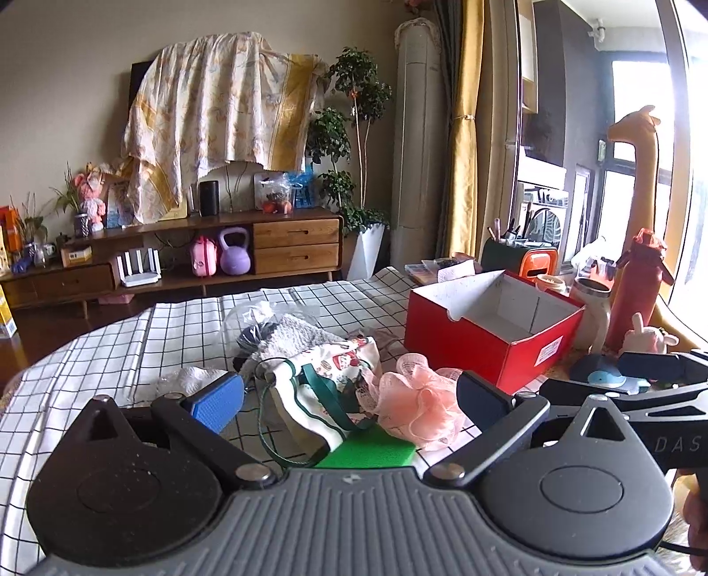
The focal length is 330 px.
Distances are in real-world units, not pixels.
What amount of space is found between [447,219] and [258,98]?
1.331 meters

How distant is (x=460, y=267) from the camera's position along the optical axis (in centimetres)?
69.2

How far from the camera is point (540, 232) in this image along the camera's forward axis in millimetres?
2043

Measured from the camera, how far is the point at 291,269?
188.3 centimetres

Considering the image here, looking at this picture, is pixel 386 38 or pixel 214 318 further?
pixel 386 38

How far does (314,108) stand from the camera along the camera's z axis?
1.782 metres

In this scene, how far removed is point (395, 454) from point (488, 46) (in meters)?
2.143

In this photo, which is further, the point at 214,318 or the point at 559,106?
the point at 559,106

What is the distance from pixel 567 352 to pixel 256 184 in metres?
1.817

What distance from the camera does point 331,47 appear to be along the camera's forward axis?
5.536 feet

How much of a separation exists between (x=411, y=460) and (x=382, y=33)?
7.883 feet

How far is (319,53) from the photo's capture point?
168.6 cm

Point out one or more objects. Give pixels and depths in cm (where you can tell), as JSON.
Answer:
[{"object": "grey knit cloth", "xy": [292, 337], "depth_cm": 49.1}, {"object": "open red box", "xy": [491, 328]}, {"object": "white cloth", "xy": [190, 379], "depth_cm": 40.1}, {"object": "checked tablecloth", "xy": [111, 355], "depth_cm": 48.1}, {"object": "pink mesh bath pouf", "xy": [421, 410]}, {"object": "green sponge", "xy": [367, 454], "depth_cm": 31.7}]

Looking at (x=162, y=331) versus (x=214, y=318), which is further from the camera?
(x=214, y=318)

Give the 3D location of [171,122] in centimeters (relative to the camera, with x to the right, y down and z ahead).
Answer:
(-101.6, -97.8, 149.7)

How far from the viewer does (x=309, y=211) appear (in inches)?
77.68

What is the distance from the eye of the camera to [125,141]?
1384mm

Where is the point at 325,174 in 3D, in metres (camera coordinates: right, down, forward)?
(-0.163, -0.769, 2.021)
